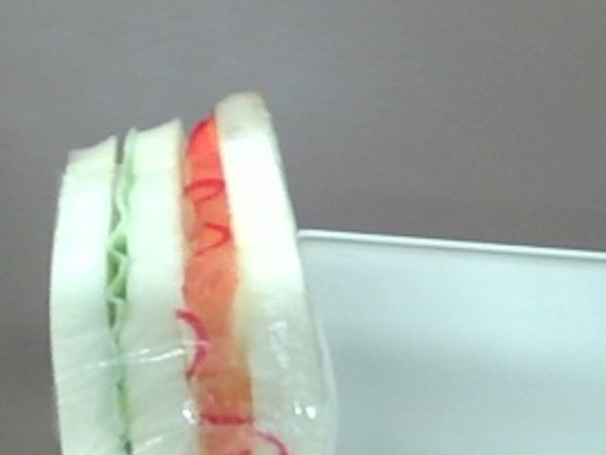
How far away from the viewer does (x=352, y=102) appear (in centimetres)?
42.7

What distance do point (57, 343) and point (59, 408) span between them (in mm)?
13

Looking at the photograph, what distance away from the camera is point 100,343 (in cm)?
15.0

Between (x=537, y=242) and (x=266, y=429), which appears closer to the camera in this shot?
(x=266, y=429)

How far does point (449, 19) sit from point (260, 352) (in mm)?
316

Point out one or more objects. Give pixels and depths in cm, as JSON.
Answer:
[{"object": "sandwich", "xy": [194, 440], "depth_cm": 13.8}]

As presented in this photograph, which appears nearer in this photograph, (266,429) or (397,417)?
(266,429)

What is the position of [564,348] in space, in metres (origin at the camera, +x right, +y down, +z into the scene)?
(0.130, 0.061, 0.436)

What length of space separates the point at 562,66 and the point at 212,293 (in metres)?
0.33

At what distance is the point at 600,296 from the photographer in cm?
43.6

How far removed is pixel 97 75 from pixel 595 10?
23.6 cm

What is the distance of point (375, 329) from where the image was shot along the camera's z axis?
1.411 ft

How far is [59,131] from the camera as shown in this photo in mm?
420

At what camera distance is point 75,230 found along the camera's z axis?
165mm

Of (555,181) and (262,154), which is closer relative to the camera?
(262,154)

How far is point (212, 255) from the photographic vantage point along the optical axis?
0.15 meters

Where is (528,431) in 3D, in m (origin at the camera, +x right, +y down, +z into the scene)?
(0.114, 0.103, 0.436)

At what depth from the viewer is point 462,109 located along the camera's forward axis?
0.43 m
